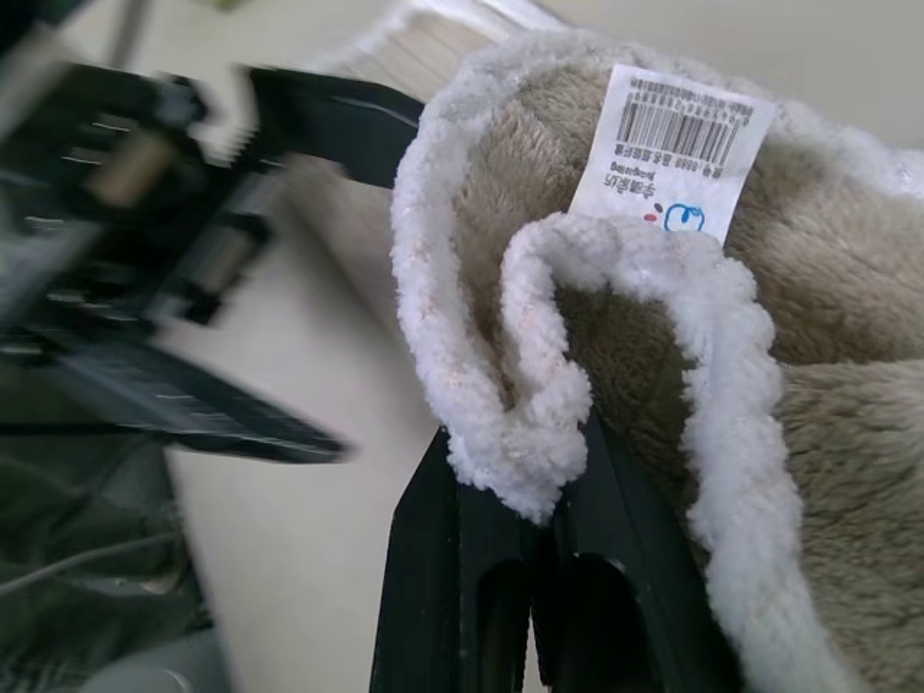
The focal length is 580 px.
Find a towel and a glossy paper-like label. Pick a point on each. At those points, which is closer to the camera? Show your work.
Towel: pixel (809, 435), depth ≈ 7.6 cm
Glossy paper-like label: pixel (679, 152), depth ≈ 9.7 cm
Compare the depths: 7.6 < 9.7
Closer: towel
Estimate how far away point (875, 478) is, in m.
0.069
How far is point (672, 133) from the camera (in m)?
0.097
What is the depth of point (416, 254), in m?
0.071
